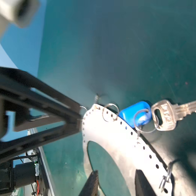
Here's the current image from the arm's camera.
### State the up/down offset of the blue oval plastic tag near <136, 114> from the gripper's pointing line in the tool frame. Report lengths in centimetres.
Up: 1.8 centimetres

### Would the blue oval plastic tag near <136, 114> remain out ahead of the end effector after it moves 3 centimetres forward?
Yes

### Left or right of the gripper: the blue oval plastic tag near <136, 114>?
Right

